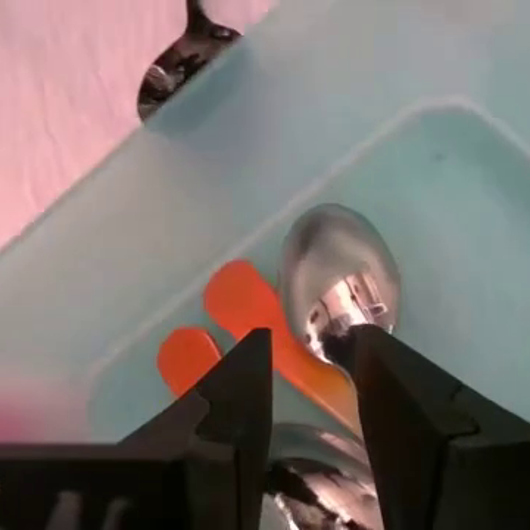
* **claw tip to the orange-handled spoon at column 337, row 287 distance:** 2.0 centimetres
